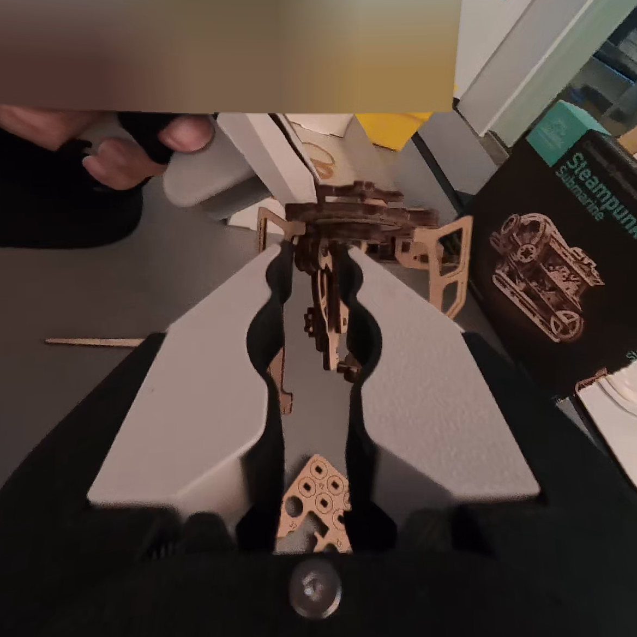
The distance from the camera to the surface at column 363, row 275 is 11.3 centimetres.
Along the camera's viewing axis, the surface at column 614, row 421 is 41.7 centimetres out.
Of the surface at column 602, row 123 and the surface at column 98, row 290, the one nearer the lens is the surface at column 98, row 290.
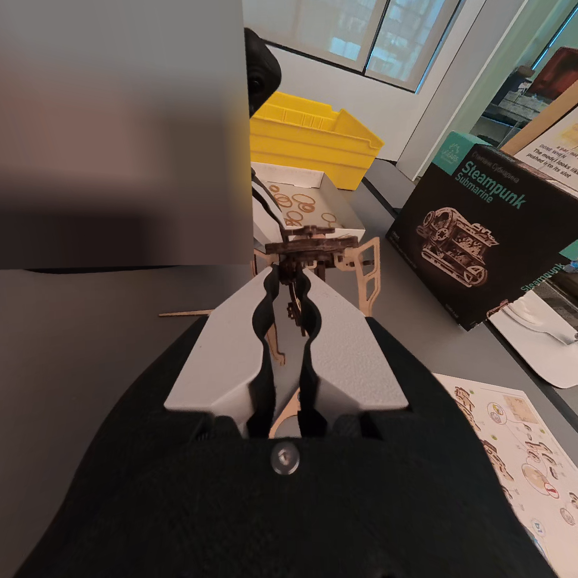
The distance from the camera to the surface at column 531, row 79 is 243.5 centimetres.
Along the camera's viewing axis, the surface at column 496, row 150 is 28.2 centimetres out.
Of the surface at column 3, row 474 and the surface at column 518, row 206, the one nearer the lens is the surface at column 3, row 474.
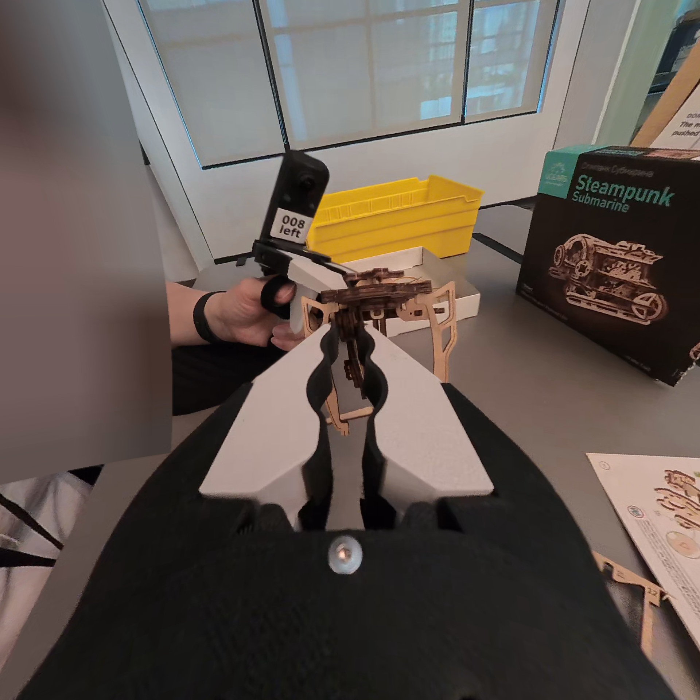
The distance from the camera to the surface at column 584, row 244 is 30.0 centimetres.
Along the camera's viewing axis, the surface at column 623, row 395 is 26.7 centimetres out.
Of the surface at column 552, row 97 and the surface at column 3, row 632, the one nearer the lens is the surface at column 3, row 632.
